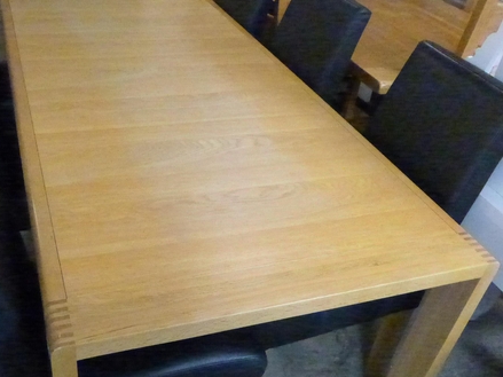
Let's figure out how wide the wooden table top at 194,172 is.
(1) 88 cm (2) 43 cm
(1) 88 cm
Please determine how far apart the wooden table top at 194,172 and the chair backrest at 320,36 are.
(1) 33 cm (2) 55 cm (3) 90 cm
(3) 90 cm
